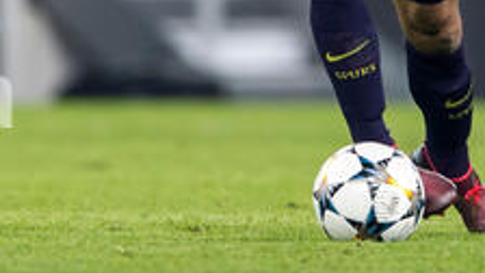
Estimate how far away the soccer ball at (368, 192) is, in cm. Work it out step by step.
Opposite edges: (311, 194), (424, 194)
Real size ≈ 26.8 cm
Size in pixels = 424 − 311 = 113 px
Focal length ≈ 2480 px
Depth = focal length × real size ÷ size in pixels = 2480 × 26.8 ÷ 113 = 588.2 cm
